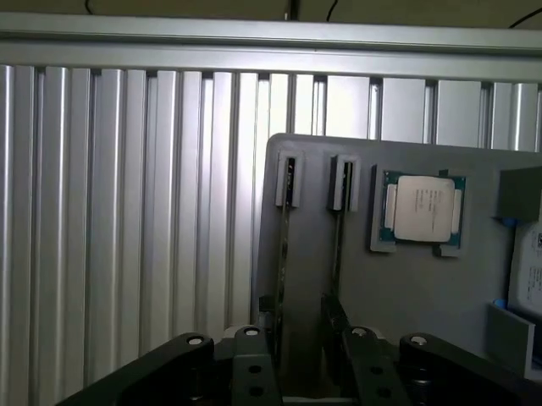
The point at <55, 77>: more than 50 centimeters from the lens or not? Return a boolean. False
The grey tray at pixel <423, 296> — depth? 23.1 centimeters.
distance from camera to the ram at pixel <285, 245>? 22.5 centimeters.
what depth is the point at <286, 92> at 23.6 centimeters.
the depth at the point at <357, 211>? 23.0 centimeters.
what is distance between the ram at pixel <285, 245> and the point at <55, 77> 20.4 centimeters.
